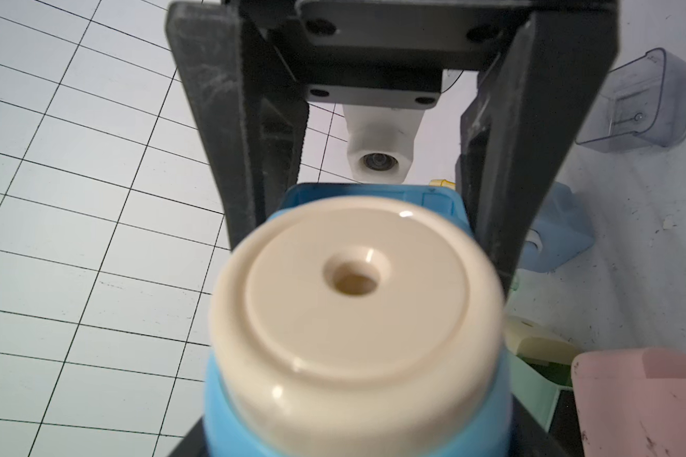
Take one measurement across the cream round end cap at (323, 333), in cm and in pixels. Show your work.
Actual size ≈ 4.8 cm
Edges: (210, 333), (501, 333)
Size in pixels = 501 - 210 = 291 px
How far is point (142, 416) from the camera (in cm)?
53.5
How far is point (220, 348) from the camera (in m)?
0.055
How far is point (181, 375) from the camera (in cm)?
56.3
